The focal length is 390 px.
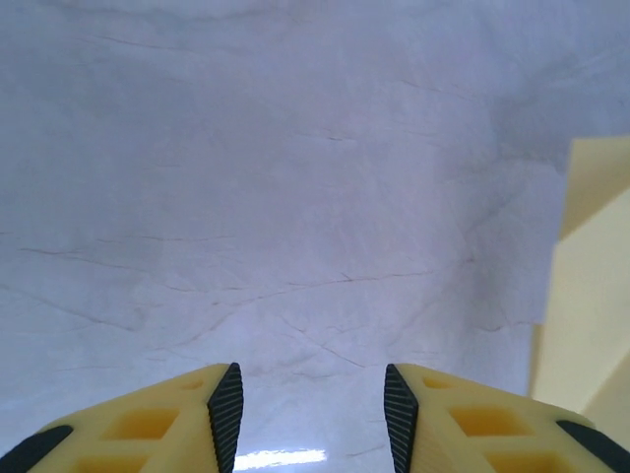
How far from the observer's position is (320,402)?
21.0cm

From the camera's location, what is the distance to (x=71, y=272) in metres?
0.163

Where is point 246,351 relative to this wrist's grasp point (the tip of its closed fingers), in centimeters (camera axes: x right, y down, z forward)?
(-3.2, 2.2, 10.1)

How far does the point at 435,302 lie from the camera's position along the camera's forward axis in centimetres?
24.7

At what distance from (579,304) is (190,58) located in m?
0.224

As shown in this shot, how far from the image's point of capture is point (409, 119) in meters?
0.243

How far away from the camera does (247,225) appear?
197mm

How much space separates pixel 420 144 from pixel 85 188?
190 mm

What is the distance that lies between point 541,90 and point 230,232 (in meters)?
0.271

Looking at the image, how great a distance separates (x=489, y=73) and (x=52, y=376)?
317 mm

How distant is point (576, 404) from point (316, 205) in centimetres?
16.4

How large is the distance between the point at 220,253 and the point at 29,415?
0.101 metres

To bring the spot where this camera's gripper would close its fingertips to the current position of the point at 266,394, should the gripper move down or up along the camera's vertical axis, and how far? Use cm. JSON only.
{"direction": "down", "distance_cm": 4.5}

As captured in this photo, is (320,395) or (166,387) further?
(320,395)

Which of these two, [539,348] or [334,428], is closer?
[539,348]

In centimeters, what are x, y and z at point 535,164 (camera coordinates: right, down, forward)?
(17.3, -5.6, 29.3)

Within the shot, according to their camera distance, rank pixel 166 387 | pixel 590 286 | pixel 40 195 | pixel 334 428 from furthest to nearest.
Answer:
pixel 334 428, pixel 590 286, pixel 40 195, pixel 166 387

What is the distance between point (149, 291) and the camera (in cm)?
17.6

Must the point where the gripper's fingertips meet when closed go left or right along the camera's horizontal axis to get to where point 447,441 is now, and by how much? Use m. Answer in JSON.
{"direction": "right", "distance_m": 0.020}

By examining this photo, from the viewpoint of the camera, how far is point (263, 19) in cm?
20.4

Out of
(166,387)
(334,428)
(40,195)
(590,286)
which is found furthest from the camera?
(334,428)

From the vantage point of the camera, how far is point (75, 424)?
0.063m

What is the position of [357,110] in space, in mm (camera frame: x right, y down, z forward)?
(28, -75, 227)

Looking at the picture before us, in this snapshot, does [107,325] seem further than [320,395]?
No

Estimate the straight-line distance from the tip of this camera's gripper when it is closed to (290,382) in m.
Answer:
0.119

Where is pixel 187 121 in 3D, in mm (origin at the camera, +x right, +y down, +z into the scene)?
(-59, -56, 186)

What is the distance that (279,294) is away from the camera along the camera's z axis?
7.97 inches
